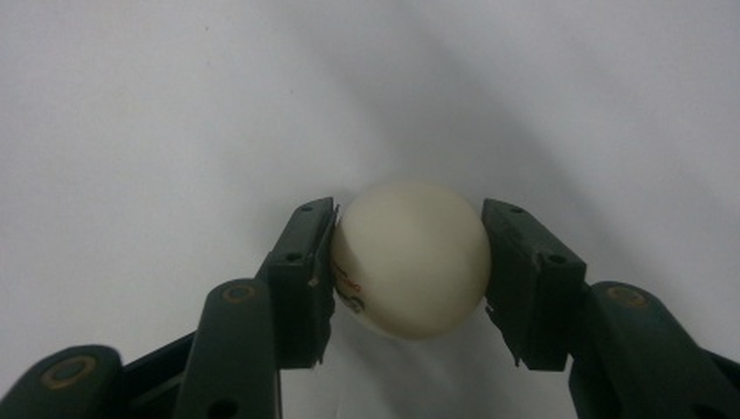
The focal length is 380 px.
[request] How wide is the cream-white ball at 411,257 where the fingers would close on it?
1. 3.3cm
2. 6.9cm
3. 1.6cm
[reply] 1.
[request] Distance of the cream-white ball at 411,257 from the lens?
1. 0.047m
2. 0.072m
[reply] 2.
